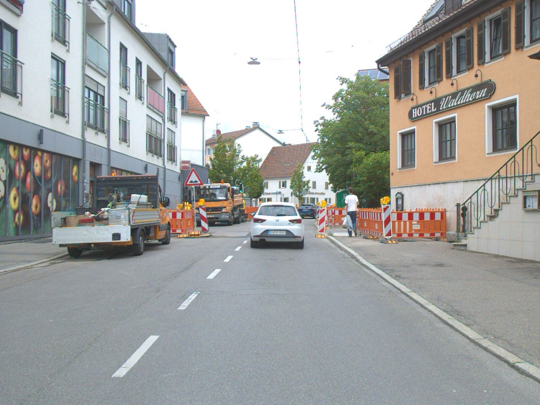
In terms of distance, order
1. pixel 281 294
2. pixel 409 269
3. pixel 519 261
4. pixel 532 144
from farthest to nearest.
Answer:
pixel 532 144, pixel 519 261, pixel 409 269, pixel 281 294

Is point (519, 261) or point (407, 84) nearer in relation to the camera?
point (519, 261)

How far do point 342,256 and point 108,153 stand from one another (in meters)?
16.0

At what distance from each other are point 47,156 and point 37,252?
5979mm

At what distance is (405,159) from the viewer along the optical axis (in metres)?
23.3

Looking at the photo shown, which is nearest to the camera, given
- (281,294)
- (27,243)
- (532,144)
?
(281,294)

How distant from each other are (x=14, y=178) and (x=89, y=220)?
5.52 metres

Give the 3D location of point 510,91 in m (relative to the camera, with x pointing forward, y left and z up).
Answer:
(16.50, -7.20, 3.17)

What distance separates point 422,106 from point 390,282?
1229 centimetres

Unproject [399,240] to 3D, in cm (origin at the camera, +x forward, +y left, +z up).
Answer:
(1896, -441, -123)

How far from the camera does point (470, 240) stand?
1612 centimetres

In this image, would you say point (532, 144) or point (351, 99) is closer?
point (532, 144)

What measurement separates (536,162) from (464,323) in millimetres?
10434

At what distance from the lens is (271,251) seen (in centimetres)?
1672

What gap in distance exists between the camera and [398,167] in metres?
23.5

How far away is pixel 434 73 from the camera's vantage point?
21296 millimetres

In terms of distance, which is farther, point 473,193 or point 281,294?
point 473,193

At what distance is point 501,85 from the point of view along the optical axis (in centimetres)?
1689

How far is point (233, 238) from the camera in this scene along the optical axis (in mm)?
22481

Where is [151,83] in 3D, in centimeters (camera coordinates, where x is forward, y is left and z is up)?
(3904, 820, 784)

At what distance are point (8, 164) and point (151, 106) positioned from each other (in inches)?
696

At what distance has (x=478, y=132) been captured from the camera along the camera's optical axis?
59.7ft

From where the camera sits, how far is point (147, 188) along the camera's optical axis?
18521mm
